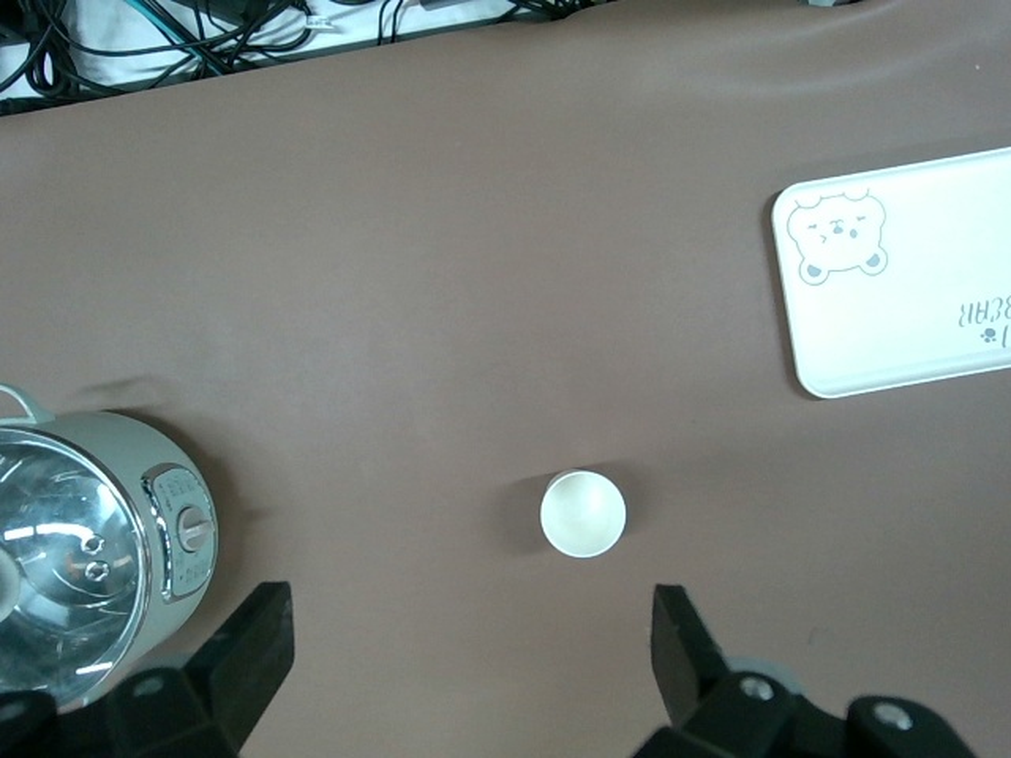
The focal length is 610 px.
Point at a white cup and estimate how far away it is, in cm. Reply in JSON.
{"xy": [585, 504], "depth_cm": 56.2}
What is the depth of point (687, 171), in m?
0.625
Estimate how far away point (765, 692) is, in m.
0.104
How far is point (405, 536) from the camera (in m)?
0.627
